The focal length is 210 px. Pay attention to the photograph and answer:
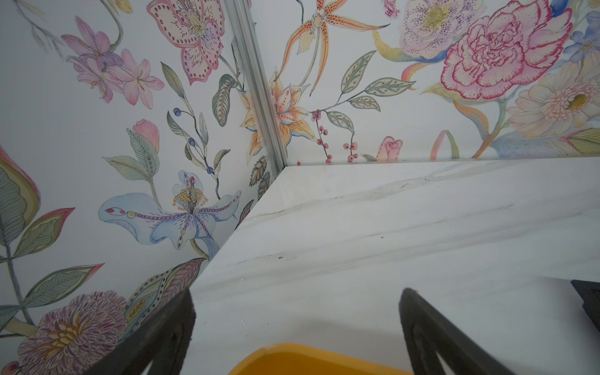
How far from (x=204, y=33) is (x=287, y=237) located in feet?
1.193

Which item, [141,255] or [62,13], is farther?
[141,255]

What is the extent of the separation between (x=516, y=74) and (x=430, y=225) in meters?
0.299

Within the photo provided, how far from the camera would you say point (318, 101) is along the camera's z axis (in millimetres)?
485

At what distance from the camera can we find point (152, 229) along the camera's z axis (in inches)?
11.82

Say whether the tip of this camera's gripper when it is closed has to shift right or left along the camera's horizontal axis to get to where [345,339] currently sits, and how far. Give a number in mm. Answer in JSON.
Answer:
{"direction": "right", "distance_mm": 45}

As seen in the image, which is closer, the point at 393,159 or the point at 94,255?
the point at 94,255

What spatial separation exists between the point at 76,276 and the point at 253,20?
19.47 inches

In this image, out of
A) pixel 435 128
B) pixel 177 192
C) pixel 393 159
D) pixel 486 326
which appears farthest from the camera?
pixel 393 159

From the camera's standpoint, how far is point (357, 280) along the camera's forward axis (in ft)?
0.792

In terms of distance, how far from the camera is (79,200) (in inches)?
9.07

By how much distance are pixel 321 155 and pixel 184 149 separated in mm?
320

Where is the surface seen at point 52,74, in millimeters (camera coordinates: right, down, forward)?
(-245, -101, 211)

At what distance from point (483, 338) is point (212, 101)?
1.520ft

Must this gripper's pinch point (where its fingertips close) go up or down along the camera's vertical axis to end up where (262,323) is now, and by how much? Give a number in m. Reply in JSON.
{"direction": "down", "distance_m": 0.089}

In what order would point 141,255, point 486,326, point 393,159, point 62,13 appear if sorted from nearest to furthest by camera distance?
point 486,326
point 62,13
point 141,255
point 393,159

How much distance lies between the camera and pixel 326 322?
210 millimetres

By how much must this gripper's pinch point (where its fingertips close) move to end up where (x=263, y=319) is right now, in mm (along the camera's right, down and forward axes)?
(-35, 87, 132)

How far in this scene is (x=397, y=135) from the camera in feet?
1.501

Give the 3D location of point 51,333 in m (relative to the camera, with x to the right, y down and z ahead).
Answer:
(-0.246, 0.142, 0.211)

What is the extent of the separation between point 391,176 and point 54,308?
1.576ft

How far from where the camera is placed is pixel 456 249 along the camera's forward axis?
0.246 meters

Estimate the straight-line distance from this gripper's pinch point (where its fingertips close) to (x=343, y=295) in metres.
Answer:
0.158

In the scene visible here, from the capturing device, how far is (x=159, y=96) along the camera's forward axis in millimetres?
307

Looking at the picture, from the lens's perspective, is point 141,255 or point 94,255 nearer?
point 94,255

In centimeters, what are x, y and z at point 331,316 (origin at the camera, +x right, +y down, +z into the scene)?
(3.5, 12.7, 21.5)

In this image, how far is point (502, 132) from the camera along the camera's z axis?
39.0 centimetres
